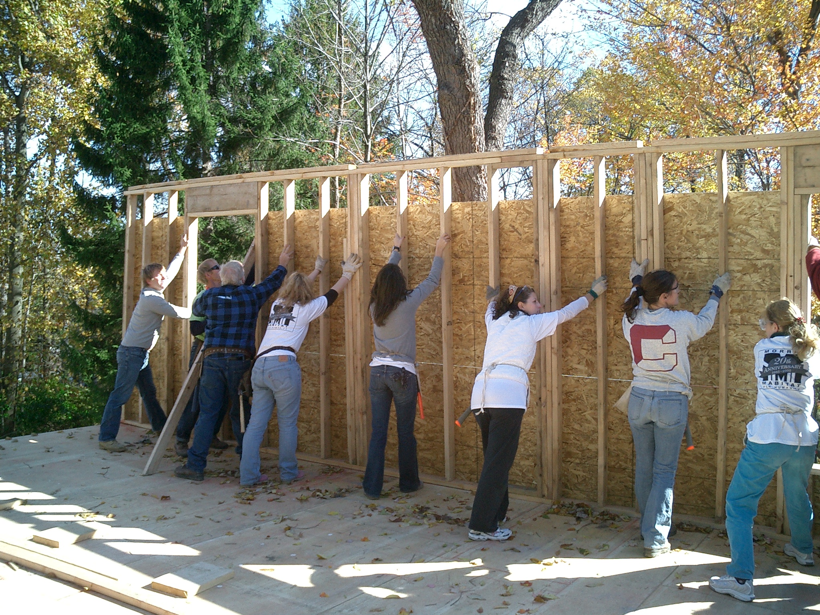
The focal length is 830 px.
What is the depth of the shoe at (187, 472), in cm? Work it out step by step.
Edge pixels: (174, 469), (204, 476)
True size parallel to the image plane ≈ 23.2 cm
Size in pixels = √((204 - 174)² + (476 - 469)²) = 31 px
Depth = focal length × true size / size in pixels = 830 × 23.2 / 31 = 621.2 cm
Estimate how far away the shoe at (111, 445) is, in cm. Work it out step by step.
Edge pixels: (99, 445), (127, 446)
True size parallel to the image plane ≈ 25.3 cm
Size in pixels = √((127 - 99)² + (446 - 445)²) = 28 px
Depth = focal length × true size / size in pixels = 830 × 25.3 / 28 = 750.0 cm
